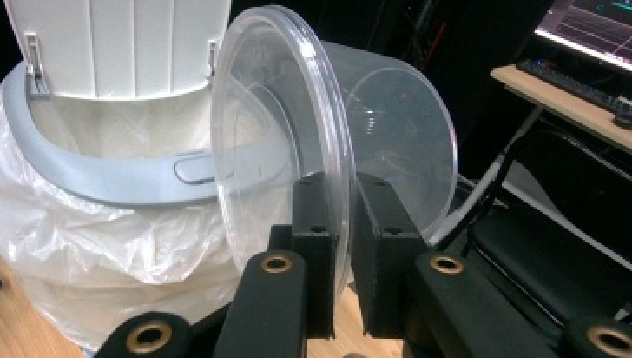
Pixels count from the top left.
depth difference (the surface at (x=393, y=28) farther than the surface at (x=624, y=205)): 705 millimetres
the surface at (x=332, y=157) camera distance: 96 millimetres
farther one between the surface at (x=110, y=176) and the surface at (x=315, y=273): The surface at (x=110, y=176)
